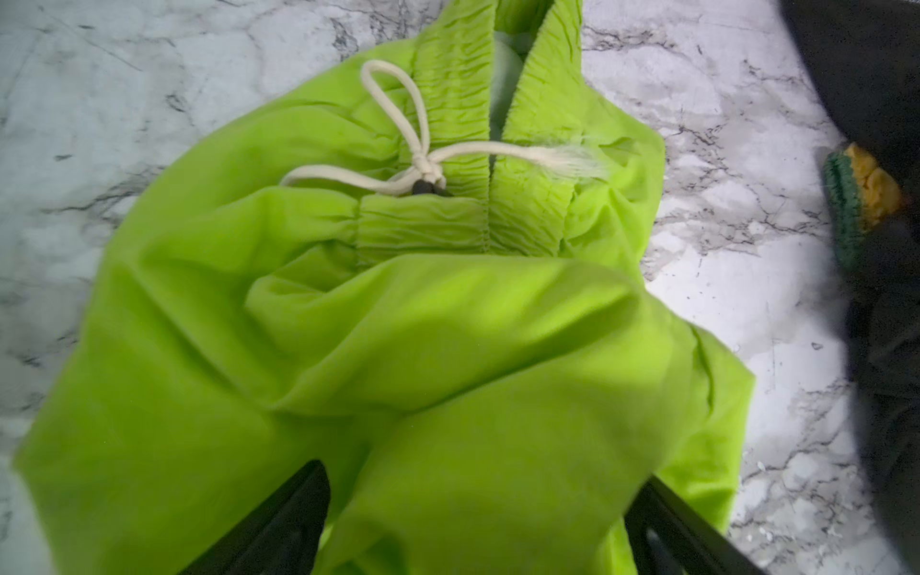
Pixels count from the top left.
Left or right of the gripper: the white drawstring?
Answer: Right.
what depth is the white drawstring at
Answer: Roughly 16.0cm.
My camera shows the white drawstring; should I move up or down in this frame to point straight at it?
Answer: Up.
